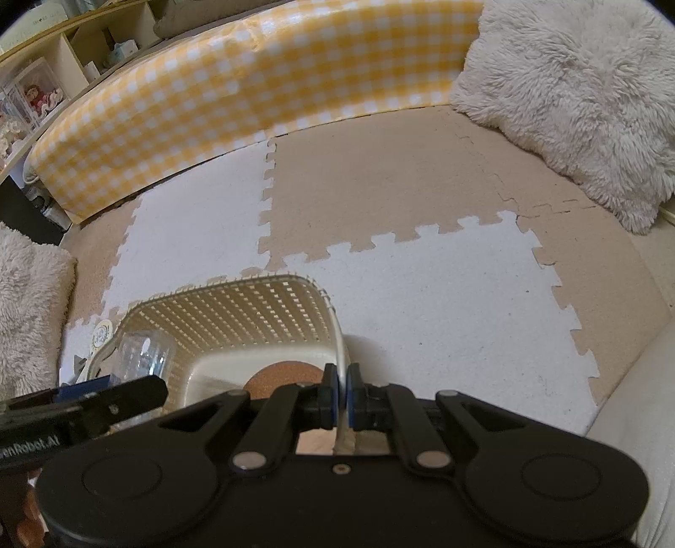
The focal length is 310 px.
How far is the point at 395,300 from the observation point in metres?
0.282

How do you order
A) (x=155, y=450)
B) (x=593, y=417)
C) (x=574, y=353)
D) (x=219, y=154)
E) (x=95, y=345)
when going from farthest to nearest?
(x=219, y=154) → (x=95, y=345) → (x=574, y=353) → (x=593, y=417) → (x=155, y=450)

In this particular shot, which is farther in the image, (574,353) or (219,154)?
(219,154)

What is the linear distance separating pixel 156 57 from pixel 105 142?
18.4 cm

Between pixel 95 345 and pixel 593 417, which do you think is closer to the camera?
pixel 593 417

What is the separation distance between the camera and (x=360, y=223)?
0.340 metres

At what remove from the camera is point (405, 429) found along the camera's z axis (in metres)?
0.066

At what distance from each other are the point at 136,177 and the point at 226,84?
273mm

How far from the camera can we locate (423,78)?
423 millimetres

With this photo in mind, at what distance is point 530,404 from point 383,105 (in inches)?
19.06

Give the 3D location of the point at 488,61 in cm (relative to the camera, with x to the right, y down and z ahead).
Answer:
(19.6, -31.5, 30.8)

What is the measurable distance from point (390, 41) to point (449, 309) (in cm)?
39.4

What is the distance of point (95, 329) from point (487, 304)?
478 mm

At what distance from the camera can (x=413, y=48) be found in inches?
14.35

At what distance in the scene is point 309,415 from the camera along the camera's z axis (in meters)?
0.089

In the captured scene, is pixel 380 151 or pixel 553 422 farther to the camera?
pixel 380 151

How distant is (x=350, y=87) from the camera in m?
0.428

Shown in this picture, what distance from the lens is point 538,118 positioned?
0.291 m

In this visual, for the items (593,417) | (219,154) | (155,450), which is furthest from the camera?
(219,154)

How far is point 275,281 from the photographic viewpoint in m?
0.185

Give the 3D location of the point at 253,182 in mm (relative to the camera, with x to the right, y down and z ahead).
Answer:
(-135, -161, 429)

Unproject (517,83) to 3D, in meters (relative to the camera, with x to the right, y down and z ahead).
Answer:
(0.219, -0.264, 0.287)

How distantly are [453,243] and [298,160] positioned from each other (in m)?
0.265
